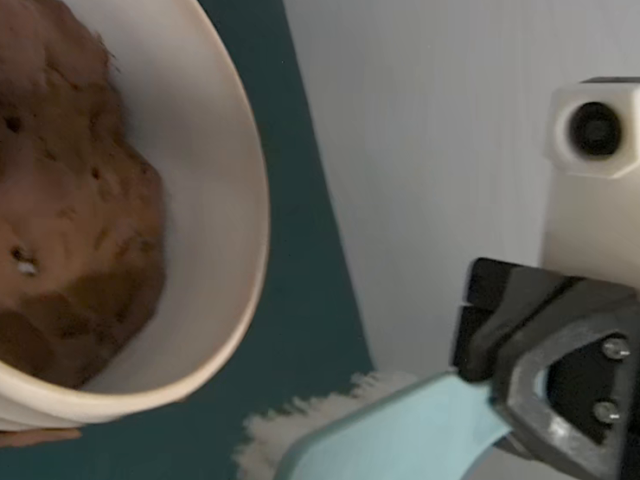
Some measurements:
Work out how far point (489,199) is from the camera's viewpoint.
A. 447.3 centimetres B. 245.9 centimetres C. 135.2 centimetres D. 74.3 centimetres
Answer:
D. 74.3 centimetres
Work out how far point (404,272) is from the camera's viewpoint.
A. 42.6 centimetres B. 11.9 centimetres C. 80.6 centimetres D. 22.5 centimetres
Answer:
C. 80.6 centimetres
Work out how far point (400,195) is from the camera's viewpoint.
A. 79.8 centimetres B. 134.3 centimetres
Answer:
A. 79.8 centimetres
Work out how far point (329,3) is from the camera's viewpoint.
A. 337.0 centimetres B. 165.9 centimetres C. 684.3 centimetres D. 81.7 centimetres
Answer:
D. 81.7 centimetres
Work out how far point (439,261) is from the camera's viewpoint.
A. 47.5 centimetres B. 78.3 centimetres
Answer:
B. 78.3 centimetres
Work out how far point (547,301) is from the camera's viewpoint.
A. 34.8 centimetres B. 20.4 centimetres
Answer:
B. 20.4 centimetres
